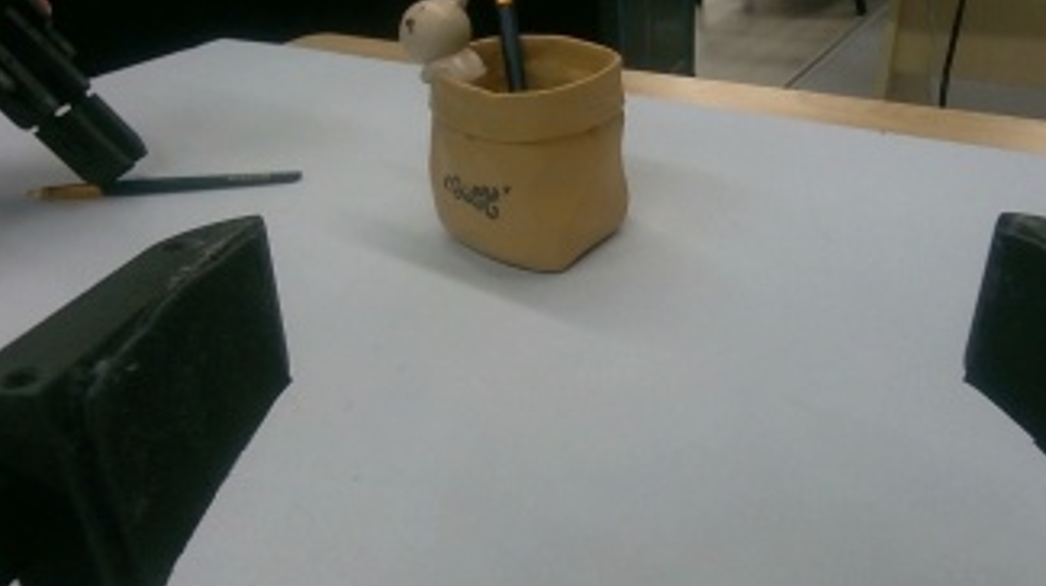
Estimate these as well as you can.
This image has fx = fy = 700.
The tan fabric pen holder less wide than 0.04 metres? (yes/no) No
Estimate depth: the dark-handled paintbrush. 0.379 metres
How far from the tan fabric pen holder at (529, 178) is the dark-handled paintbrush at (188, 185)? 0.226 metres
